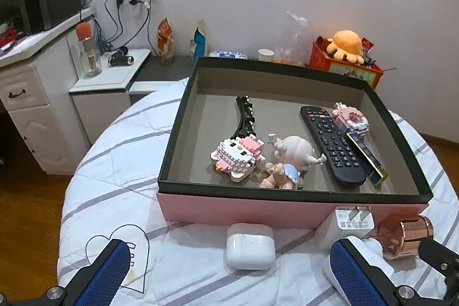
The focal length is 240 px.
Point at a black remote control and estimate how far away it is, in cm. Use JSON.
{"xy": [331, 143], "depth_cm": 28.1}
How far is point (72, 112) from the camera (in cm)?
92.8
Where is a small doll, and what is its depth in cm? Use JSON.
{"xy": [290, 160], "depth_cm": 24.1}
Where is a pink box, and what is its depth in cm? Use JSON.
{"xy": [272, 211], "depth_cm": 20.4}
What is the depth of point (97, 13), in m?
0.917
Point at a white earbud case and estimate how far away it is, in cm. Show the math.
Location: (250, 252)
Edge pixels: (226, 246), (275, 248)
Span in pixels = sqrt((275 - 226)^2 + (248 - 246)^2) = 49 px
Physical span ≈ 4.2 cm
Depth = focal length * physical span / span in pixels = 240 * 4.2 / 49 = 20.6 cm
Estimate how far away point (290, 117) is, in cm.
33.4
